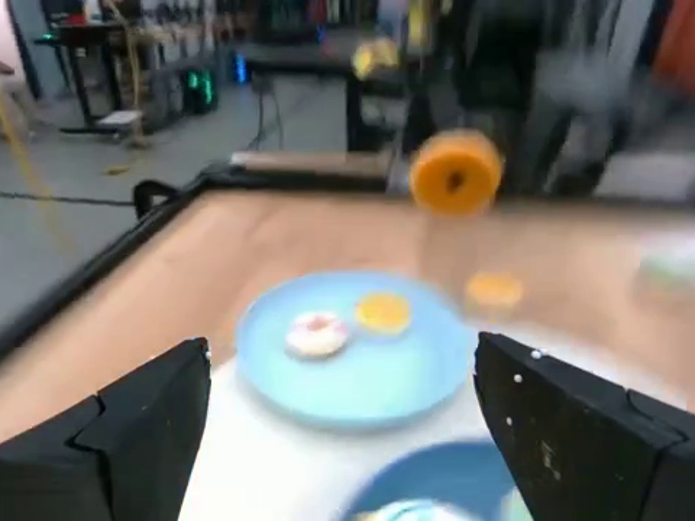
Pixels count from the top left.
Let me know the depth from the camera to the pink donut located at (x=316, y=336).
388mm
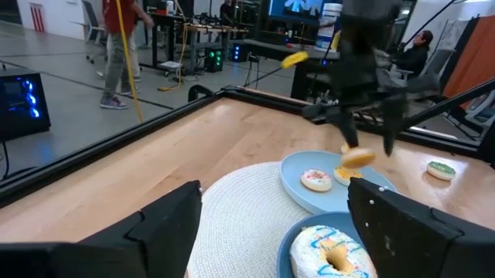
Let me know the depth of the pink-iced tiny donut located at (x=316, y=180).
394mm
